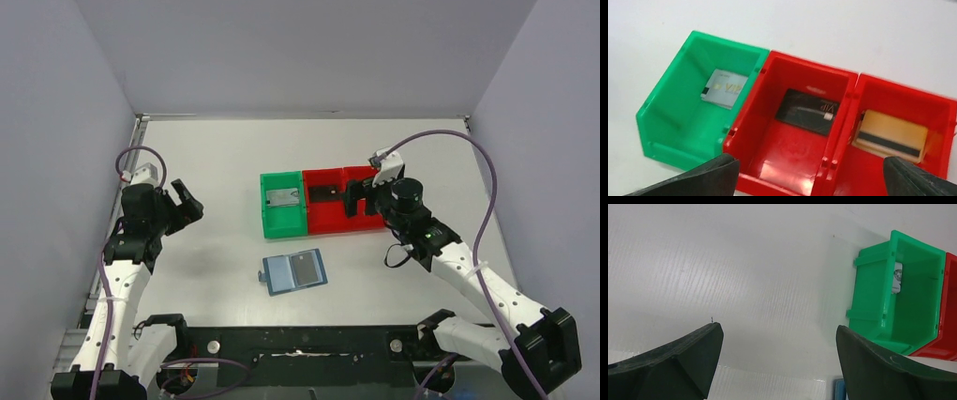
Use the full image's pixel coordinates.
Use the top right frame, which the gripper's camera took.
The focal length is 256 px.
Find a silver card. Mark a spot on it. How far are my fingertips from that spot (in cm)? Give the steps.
Where the fingertips would meet: pixel (810, 160), depth ≈ 14.9 cm
Silver card: pixel (725, 88), depth ≈ 39.4 cm
Ahead = object depth - fingertip depth = 39.4 - 14.9 = 24.5 cm
Right of the fingertips ≈ -13.5 cm
Down from the fingertips ≈ -8.1 cm
Total distance = √(ahead² + right² + down²) = √(24.5² + (-13.5)² + (-8.1)²) = 29.1 cm
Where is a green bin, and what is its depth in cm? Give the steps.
Pixel: (666, 124)
Edge pixels: (664, 163), (724, 39)
Size in pixels = √((724 - 664)² + (163 - 39)²) = 138 px
Real size ≈ 18.2 cm
Depth = focal length · real size / size in pixels = 256 · 18.2 / 138 = 33.8 cm
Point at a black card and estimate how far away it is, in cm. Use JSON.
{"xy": [807, 111], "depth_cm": 37.5}
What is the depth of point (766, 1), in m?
0.480
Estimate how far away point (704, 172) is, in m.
0.106
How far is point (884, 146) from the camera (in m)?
0.346
